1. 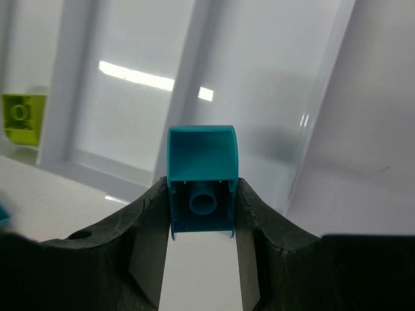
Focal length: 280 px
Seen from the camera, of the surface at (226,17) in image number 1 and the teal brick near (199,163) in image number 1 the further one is the surface at (226,17) in image number 1.
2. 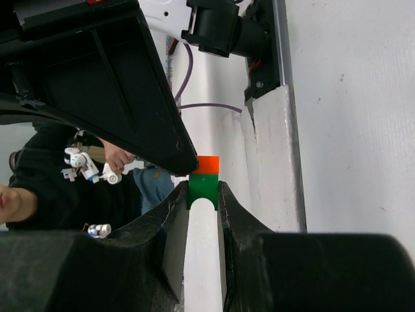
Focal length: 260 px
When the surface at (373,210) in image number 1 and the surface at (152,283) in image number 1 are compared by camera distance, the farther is the surface at (373,210) in image number 1.
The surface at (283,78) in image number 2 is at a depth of 0.422 m.
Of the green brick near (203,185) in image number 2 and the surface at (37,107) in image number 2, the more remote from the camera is the green brick near (203,185) in image number 2.
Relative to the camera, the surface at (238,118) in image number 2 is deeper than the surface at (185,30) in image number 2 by 0.169 m.
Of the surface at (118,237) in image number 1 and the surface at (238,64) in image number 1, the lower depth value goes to the surface at (118,237) in image number 1.
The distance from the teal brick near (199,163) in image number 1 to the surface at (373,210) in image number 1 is 0.169 m.
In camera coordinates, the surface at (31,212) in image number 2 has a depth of 0.765 m.
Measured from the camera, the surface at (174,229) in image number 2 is 0.080 m away.
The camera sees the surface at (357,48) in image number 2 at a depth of 0.306 m.
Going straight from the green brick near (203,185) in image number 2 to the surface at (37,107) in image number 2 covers 0.082 m.
